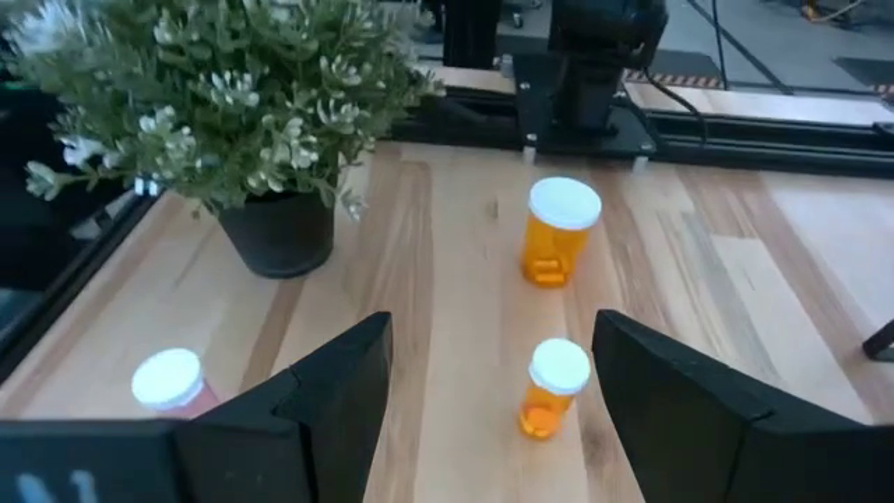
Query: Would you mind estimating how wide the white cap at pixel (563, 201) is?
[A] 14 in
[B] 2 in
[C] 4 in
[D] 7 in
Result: [B] 2 in
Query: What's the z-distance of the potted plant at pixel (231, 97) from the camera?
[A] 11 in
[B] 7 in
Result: [B] 7 in
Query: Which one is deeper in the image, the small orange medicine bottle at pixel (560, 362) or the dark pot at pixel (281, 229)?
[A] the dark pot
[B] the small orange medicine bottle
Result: [A] the dark pot
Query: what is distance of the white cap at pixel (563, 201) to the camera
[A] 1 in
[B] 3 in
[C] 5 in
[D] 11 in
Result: [D] 11 in
